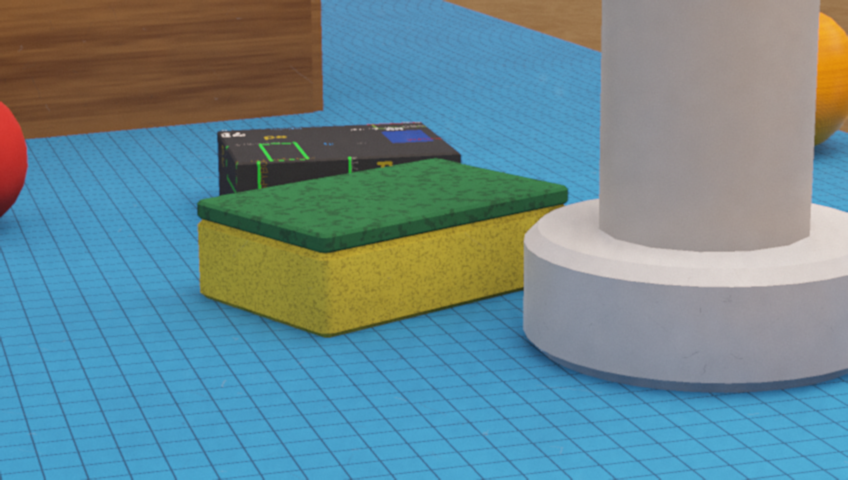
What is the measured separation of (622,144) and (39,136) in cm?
44.1

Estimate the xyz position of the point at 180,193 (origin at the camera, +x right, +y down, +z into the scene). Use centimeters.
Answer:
(-10.1, -1.9, 76.6)

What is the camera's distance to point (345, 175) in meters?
0.636

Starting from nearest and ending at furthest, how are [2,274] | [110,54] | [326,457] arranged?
[326,457] → [2,274] → [110,54]

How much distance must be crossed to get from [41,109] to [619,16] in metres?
0.443

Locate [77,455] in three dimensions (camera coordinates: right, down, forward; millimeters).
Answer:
(-86, 54, 462)

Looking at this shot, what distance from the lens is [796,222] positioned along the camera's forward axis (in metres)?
0.525

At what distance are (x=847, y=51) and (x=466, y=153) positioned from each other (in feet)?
0.575

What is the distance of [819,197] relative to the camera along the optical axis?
2.459 ft

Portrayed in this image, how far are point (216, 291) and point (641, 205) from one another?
151 millimetres

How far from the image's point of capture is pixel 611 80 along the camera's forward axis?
0.526m

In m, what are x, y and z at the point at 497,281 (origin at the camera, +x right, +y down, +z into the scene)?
(0.024, 0.013, 0.601)

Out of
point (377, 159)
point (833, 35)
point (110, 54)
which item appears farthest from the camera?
point (110, 54)

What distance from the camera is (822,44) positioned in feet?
2.649

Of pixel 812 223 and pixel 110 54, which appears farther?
pixel 110 54

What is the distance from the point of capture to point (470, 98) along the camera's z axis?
3.282 feet

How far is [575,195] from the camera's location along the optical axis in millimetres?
757

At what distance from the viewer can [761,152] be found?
0.512 m

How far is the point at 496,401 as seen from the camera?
1.643 ft

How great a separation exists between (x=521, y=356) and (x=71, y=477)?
0.149 metres

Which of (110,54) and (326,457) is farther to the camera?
(110,54)

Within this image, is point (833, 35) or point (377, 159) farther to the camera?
point (833, 35)

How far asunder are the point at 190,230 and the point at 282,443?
24.4 centimetres
